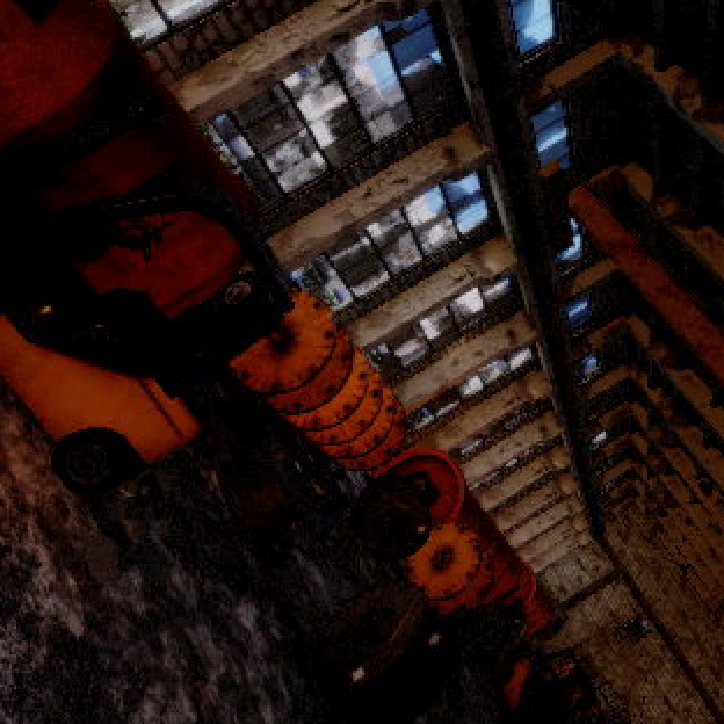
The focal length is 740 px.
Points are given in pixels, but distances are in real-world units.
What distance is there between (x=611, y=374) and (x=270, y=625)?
24594mm

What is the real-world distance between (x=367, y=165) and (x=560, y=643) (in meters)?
41.5

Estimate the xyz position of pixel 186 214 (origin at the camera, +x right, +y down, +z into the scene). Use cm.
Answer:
(-195, -173, 851)

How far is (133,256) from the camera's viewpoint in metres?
8.54

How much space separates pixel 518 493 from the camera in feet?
115

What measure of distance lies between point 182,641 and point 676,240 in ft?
56.8

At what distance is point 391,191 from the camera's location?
49.9 feet

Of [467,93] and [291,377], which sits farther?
[467,93]

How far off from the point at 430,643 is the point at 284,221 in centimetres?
900

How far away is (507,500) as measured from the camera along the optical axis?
3491 centimetres

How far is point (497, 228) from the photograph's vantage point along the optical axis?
62.4 ft

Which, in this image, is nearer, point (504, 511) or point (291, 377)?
point (291, 377)

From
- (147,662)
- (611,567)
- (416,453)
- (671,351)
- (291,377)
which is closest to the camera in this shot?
(147,662)

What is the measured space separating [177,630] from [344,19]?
898 cm

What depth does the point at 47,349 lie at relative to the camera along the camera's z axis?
6101 millimetres

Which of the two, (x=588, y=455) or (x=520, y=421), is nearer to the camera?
(x=520, y=421)

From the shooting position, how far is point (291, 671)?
8841mm

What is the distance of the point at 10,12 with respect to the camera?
19.8 feet

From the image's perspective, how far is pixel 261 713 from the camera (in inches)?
300

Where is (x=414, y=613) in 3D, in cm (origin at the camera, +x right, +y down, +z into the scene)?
(68, 291, 928)

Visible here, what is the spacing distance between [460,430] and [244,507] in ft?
57.9

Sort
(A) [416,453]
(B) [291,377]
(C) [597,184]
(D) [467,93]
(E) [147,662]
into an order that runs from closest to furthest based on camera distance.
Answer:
(E) [147,662]
(B) [291,377]
(D) [467,93]
(C) [597,184]
(A) [416,453]

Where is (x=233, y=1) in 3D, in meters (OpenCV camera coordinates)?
(-1.98, -5.69, 11.19)
